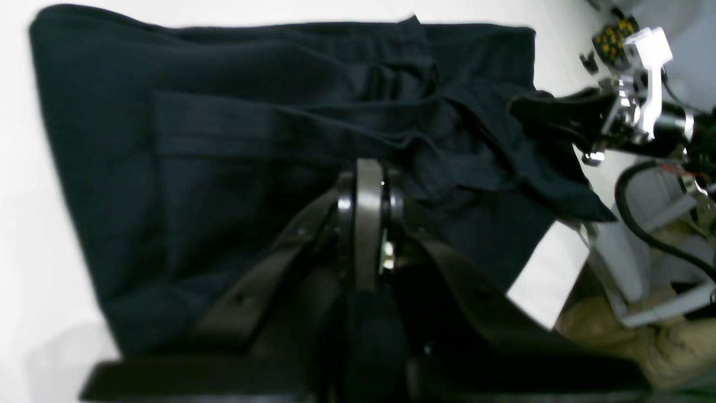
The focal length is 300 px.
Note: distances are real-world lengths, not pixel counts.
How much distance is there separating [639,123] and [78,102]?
0.382 meters

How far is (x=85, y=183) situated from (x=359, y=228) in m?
0.102

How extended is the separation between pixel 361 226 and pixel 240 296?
4.5 centimetres

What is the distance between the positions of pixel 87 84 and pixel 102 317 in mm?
90

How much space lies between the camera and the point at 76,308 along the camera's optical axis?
10.9 cm

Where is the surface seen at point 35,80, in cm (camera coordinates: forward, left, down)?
(11.5, 12.8, -4.8)

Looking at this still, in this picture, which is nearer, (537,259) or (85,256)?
(85,256)

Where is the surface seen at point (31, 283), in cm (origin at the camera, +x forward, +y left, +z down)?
(10.4, 11.7, 2.8)

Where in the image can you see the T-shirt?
[235, 140]

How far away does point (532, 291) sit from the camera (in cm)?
25.6

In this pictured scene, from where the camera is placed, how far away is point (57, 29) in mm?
118

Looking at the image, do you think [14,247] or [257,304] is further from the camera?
[14,247]

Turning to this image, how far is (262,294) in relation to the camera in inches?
2.54

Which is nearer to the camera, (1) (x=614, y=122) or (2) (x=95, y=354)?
(2) (x=95, y=354)

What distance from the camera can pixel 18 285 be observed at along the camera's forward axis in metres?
0.102

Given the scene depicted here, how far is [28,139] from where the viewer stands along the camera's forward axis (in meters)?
0.113

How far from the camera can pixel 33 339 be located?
0.330 feet

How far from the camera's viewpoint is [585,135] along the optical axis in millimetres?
289
